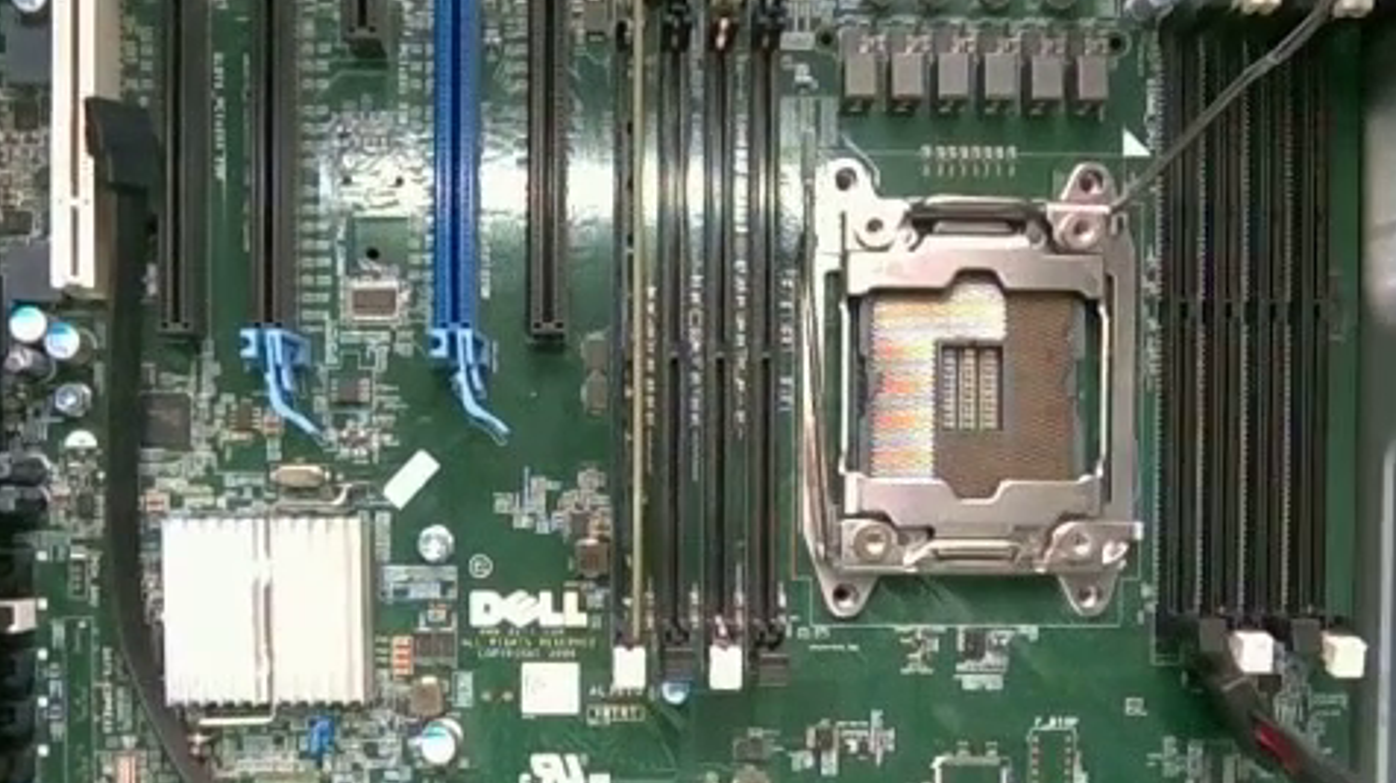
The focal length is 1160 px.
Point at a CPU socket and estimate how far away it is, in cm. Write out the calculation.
Position in the image: (966, 321)
Edge pixels: (970, 197), (970, 573)
Size in the image = 573 − 197 = 376 px
True size ≈ 8.5 cm
Distance from the camera = focal length × true size ÷ size in the image = 1160 × 8.5 ÷ 376 = 26.2 cm
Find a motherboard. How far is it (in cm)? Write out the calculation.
Position in the image: (717, 423)
Edge pixels: (10, 420), (1353, 420)
Size in the image = 1353 − 10 = 1343 px
True size ≈ 31.0 cm
Distance from the camera = focal length × true size ÷ size in the image = 1160 × 31.0 ÷ 1343 = 26.8 cm
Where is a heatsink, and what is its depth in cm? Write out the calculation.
Position in the image: (262, 593)
Edge pixels: (165, 612), (368, 612)
Size in the image = 368 − 165 = 203 px
True size ≈ 4.4 cm
Distance from the camera = focal length × true size ÷ size in the image = 1160 × 4.4 ÷ 203 = 25.1 cm
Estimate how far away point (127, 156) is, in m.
0.24
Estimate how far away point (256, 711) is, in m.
0.26
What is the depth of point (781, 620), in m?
0.26
